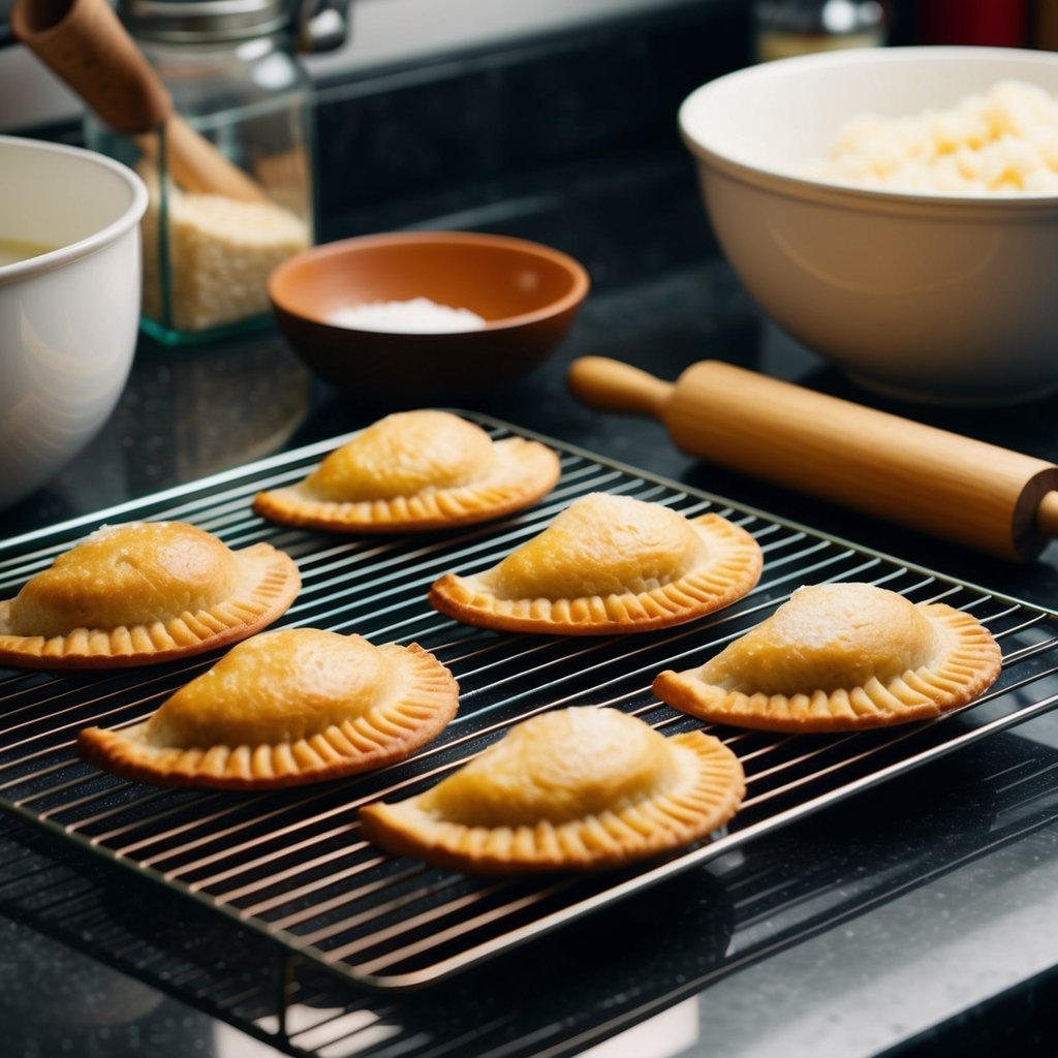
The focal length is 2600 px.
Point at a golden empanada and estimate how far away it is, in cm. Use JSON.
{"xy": [566, 798], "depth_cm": 78.8}
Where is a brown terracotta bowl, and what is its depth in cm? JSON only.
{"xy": [440, 276], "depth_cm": 118.9}
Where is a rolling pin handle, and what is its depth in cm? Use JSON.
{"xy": [618, 386], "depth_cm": 110.3}
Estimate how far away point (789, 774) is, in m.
0.842
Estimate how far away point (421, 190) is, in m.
1.398
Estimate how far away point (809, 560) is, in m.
0.979
